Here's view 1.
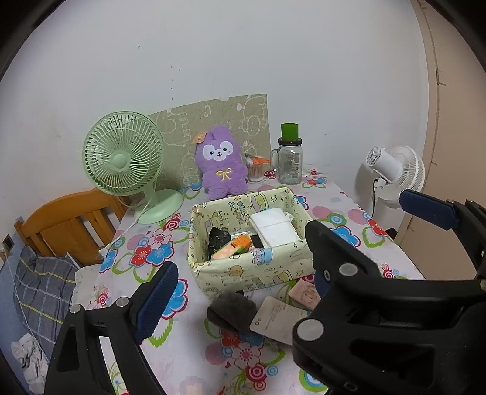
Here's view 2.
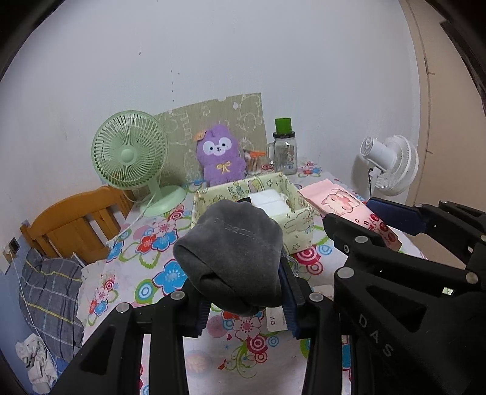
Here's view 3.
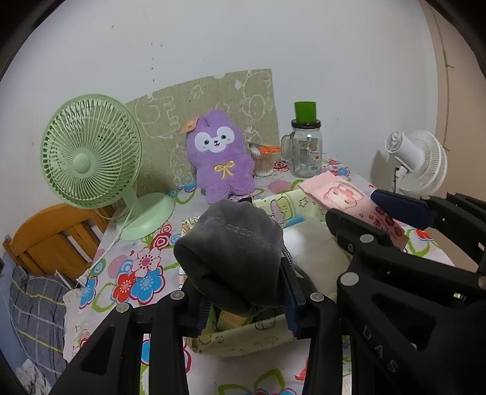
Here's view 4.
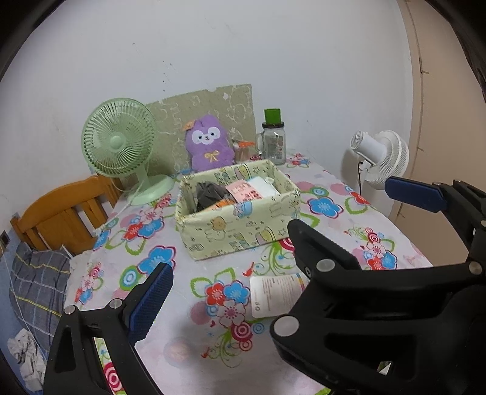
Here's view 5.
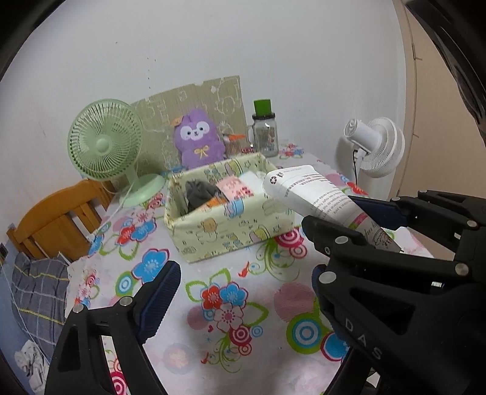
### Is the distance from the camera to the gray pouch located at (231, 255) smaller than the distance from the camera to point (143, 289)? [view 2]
yes

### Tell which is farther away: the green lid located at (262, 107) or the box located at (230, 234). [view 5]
Probably the green lid.

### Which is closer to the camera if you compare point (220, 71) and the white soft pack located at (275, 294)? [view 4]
Closer: the white soft pack located at (275, 294)

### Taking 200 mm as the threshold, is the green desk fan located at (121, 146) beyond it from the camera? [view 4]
yes

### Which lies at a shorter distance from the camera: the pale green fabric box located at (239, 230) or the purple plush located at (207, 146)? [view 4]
The pale green fabric box is in front.

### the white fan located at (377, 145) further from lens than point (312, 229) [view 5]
yes

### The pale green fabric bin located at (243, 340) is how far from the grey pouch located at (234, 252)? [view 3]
Close to 77 mm.

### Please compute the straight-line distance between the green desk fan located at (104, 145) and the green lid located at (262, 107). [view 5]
Around 446 mm, point to point.

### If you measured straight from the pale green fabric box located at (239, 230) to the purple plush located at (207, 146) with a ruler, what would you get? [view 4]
Around 357 mm.

